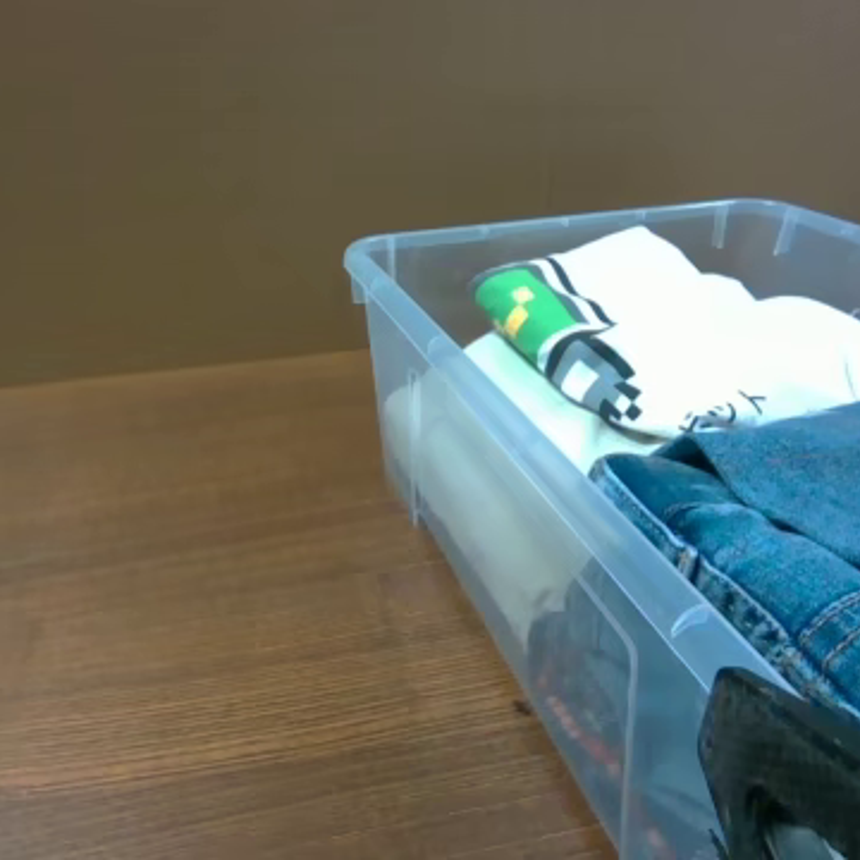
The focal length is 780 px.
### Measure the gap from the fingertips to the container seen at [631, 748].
157 millimetres

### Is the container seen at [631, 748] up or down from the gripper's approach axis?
down

